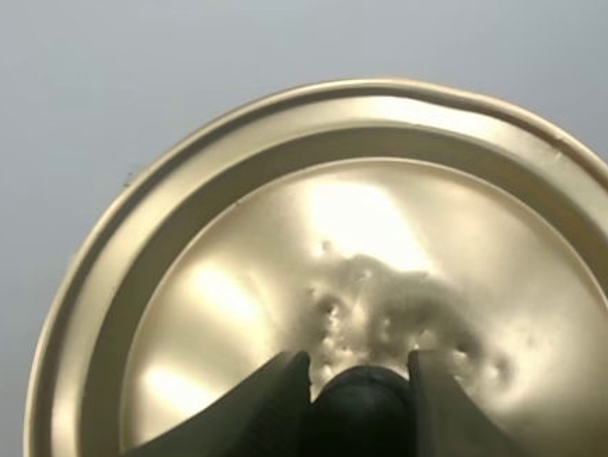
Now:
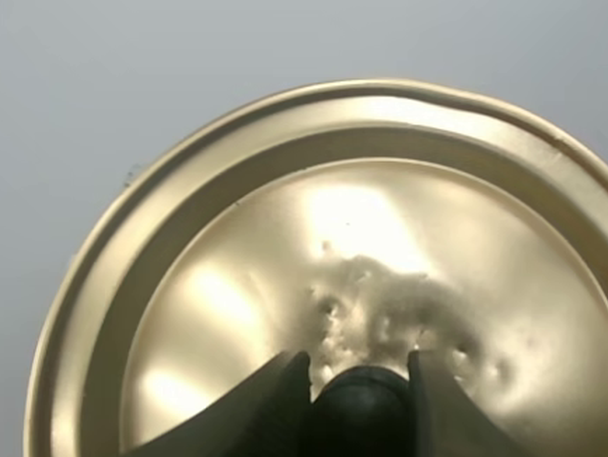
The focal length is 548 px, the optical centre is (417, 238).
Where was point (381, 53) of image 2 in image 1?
[387, 70]
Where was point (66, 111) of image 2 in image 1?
[77, 123]
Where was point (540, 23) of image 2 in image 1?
[544, 41]
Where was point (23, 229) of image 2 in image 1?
[31, 238]
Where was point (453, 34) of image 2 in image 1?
[458, 51]
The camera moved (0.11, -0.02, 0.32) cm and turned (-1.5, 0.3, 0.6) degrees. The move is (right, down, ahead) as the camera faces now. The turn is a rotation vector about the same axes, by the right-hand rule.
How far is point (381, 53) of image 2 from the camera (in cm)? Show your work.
In image 1: (387, 70)
Lens distortion: small
Without the rotation = (387, 70) rotated by (1.5, -0.3, -0.6) degrees = (382, 54)
Disparity in x = 382 - 381 = 1 px, too small to triangulate
Depth ≈ 46.0 cm
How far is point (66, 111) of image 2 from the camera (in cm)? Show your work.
In image 1: (77, 123)
Lens distortion: small
Without the rotation = (77, 123) rotated by (1.5, -0.3, -0.6) degrees = (70, 111)
Disparity in x = 70 - 66 = 4 px, too small to triangulate
Depth ≈ 39.8 cm
